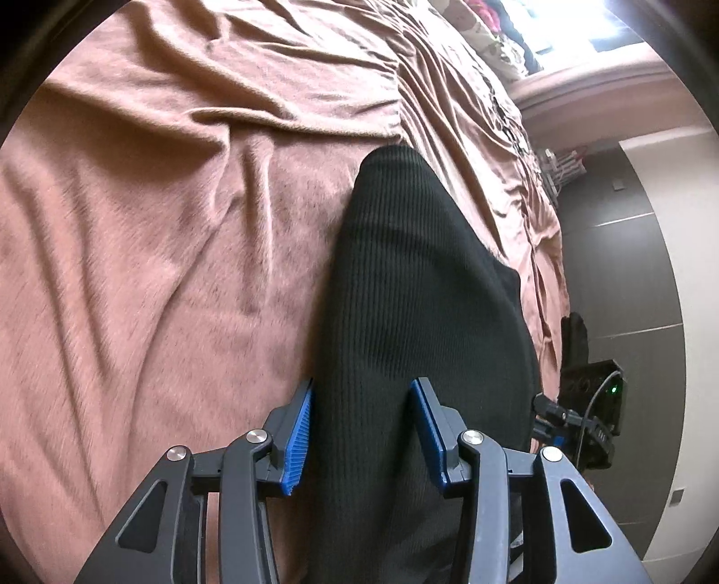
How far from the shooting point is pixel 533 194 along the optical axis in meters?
0.53

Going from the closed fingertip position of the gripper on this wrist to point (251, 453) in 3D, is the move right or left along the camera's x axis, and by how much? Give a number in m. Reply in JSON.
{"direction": "left", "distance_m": 0.031}

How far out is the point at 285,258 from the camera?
0.13m

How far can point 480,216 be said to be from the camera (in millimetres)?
309

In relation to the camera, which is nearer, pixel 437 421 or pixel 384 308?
pixel 437 421

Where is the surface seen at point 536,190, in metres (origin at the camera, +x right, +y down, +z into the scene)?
(0.434, -0.296, 0.534)

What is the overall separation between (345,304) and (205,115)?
0.396ft

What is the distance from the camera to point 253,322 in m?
0.12

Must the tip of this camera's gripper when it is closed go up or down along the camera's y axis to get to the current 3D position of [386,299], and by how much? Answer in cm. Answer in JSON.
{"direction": "up", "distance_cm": 3.9}

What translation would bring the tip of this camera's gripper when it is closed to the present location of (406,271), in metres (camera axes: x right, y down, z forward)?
(0.022, -0.054, 0.002)

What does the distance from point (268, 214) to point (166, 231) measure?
0.05 meters

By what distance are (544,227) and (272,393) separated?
28.69 inches

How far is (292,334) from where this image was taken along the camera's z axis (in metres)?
0.13

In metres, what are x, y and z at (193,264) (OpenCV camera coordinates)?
(-0.068, -0.019, 0.097)

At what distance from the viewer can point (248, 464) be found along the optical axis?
0.06 metres

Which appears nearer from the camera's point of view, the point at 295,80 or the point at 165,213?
the point at 165,213

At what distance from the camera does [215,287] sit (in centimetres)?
10.4

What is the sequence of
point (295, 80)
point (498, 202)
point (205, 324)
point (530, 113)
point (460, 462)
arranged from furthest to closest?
1. point (530, 113)
2. point (498, 202)
3. point (295, 80)
4. point (205, 324)
5. point (460, 462)

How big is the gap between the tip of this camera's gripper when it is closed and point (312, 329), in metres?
0.04

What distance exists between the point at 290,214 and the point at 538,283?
49.0 centimetres

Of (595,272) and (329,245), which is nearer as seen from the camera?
(329,245)

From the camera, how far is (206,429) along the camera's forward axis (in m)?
0.09

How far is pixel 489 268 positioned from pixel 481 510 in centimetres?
17.5

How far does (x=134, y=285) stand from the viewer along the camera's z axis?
0.239 feet

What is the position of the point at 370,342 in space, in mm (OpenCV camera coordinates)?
(4, 13, 113)

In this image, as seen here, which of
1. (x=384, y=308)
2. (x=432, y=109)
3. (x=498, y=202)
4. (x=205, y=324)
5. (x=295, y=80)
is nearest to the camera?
(x=205, y=324)

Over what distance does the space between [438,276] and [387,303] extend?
0.04 m
